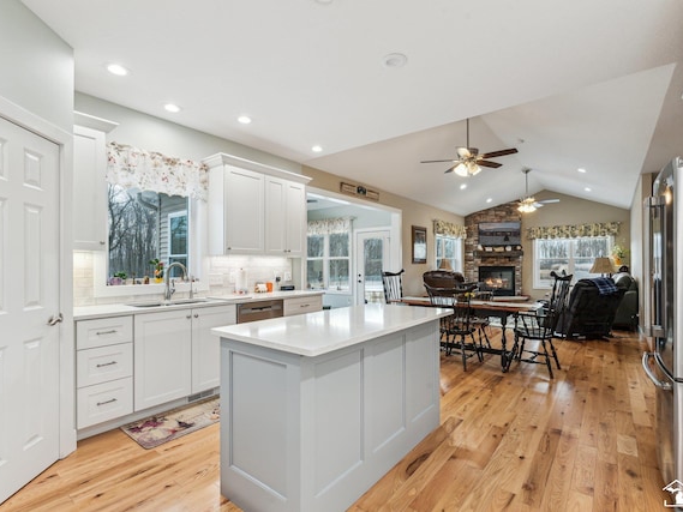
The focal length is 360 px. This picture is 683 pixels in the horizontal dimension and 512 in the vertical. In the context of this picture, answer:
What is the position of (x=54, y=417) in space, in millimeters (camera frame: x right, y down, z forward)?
(-1805, 1021, 2312)

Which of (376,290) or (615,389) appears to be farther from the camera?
(376,290)

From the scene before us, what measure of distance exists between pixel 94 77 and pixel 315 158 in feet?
9.01

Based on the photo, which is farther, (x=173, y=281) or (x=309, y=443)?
(x=173, y=281)

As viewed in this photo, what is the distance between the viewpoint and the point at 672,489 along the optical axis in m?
1.77

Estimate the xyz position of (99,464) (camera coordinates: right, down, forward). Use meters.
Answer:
(-1.52, 1.31, 2.30)

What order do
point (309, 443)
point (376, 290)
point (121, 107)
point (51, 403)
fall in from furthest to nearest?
1. point (376, 290)
2. point (121, 107)
3. point (51, 403)
4. point (309, 443)

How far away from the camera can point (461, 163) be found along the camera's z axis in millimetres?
4697

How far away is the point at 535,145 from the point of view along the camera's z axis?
595 cm

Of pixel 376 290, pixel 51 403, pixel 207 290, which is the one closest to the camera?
pixel 51 403

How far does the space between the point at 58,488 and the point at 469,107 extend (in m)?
4.03

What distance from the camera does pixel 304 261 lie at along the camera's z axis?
4913 mm

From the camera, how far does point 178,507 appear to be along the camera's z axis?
1.89 meters

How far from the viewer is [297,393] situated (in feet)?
5.39

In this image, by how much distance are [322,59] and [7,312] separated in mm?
2445

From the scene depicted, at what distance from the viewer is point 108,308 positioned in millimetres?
2889

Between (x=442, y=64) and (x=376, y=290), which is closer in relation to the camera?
(x=442, y=64)

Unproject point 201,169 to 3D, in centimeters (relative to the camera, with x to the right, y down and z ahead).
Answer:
(-150, -92, 389)

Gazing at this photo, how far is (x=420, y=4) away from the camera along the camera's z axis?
6.53 ft

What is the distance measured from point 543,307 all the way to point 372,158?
320 centimetres

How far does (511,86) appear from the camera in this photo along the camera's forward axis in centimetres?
289

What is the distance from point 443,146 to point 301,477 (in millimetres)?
5474

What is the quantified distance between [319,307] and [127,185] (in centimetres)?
244
